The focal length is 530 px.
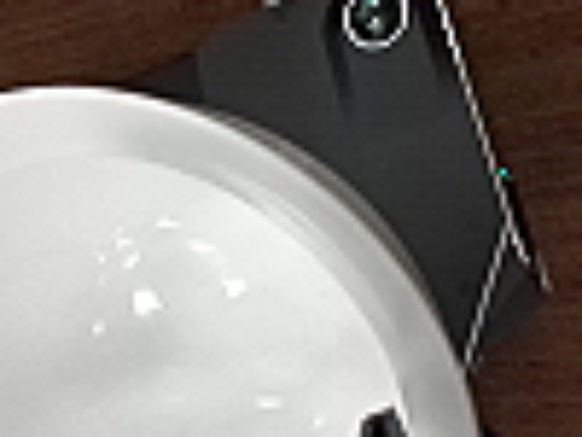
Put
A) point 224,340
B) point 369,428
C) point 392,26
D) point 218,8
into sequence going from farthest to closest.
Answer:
point 218,8
point 392,26
point 224,340
point 369,428

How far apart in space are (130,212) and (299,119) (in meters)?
0.332

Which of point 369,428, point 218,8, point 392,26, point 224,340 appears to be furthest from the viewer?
point 218,8

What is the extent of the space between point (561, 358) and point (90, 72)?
78.0 centimetres

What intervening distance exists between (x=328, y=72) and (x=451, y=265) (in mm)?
202

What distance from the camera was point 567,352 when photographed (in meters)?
0.564

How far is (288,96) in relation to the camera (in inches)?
19.10

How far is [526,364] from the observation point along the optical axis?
597 mm

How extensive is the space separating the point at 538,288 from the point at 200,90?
377 millimetres

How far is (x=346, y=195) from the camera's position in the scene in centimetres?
15.1

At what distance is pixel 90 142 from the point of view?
0.506 feet

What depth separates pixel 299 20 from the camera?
479 millimetres

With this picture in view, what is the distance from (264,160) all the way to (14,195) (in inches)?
3.05

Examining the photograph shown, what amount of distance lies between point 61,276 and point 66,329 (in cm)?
1.7

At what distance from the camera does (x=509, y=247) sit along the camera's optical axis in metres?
0.435

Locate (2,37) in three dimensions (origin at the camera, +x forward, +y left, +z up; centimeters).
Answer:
(97.2, 50.4, 32.0)

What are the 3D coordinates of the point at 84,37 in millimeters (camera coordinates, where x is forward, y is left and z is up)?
(891, 336, 297)

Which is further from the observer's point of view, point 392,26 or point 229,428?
point 392,26

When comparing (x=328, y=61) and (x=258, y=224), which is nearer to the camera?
(x=258, y=224)

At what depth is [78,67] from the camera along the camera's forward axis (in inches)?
33.69

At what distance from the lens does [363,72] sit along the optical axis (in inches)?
18.05

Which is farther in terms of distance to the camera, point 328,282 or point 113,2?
point 113,2

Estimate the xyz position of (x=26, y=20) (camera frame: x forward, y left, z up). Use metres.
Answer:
(0.952, 0.456, 0.345)
